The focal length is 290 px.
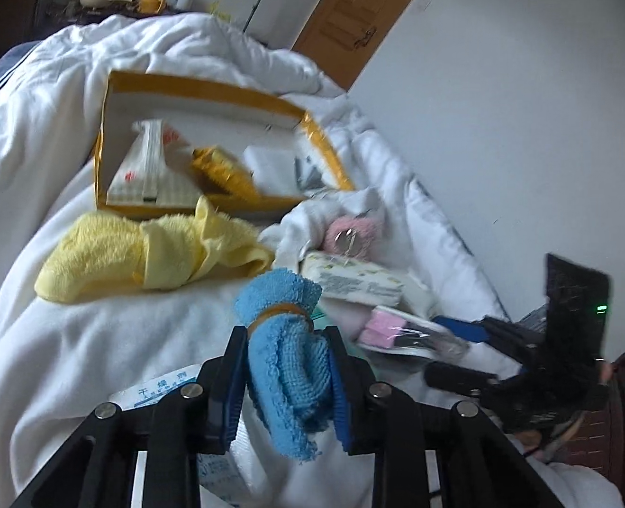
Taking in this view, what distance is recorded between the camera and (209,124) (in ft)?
1.081

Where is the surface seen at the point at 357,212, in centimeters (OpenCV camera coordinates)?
(4.7, -4.3, 29.8)

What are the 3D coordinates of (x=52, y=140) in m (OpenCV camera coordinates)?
(-0.244, -0.112, 0.180)

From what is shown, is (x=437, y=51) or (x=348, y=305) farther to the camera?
(x=437, y=51)

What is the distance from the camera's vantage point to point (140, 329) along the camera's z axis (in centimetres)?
13.7

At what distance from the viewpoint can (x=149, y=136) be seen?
19.9 centimetres

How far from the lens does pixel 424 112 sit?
155.8 centimetres

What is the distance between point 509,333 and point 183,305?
10.65 inches

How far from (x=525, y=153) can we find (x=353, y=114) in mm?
965

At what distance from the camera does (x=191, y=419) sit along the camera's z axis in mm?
64

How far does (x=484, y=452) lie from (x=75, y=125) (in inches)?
14.96

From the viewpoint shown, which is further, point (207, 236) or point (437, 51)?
point (437, 51)

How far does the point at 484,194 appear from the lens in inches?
53.51

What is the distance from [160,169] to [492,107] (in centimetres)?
169.1

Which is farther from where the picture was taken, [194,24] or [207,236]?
[194,24]

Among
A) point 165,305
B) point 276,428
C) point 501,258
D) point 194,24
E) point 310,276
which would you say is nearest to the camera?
point 276,428

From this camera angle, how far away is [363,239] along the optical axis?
0.862 feet

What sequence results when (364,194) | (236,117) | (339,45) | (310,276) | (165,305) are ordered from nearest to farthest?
(165,305), (310,276), (364,194), (236,117), (339,45)

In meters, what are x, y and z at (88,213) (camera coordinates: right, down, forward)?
(-0.141, -0.027, 0.145)

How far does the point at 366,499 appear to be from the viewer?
11.0 cm

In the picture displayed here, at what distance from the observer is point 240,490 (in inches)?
3.82

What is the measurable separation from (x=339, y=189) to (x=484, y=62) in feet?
5.275

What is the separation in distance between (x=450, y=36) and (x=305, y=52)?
1.451 m
